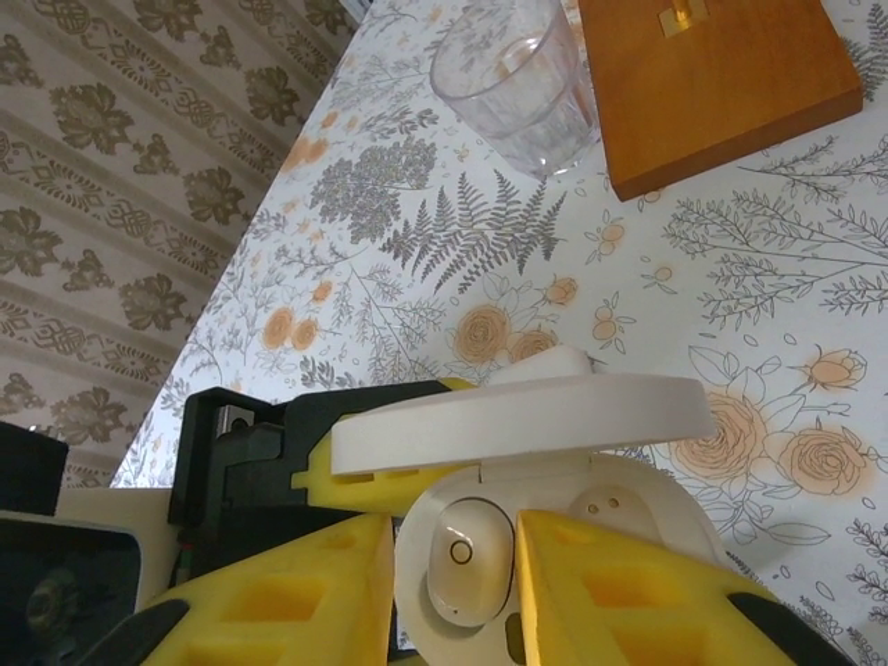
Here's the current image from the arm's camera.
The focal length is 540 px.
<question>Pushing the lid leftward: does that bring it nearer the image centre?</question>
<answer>yes</answer>
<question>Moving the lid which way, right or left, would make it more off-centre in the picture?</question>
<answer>right</answer>
